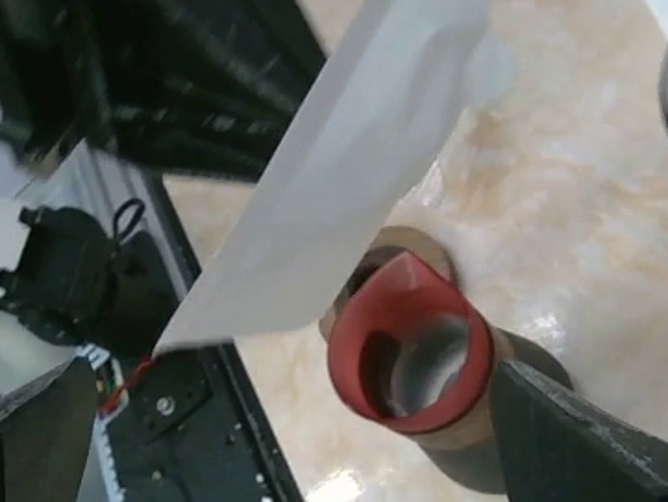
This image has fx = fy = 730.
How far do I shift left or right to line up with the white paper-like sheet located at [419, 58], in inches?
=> Right: 1 in.
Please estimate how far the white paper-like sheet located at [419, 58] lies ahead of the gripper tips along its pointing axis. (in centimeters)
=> About 6 cm.
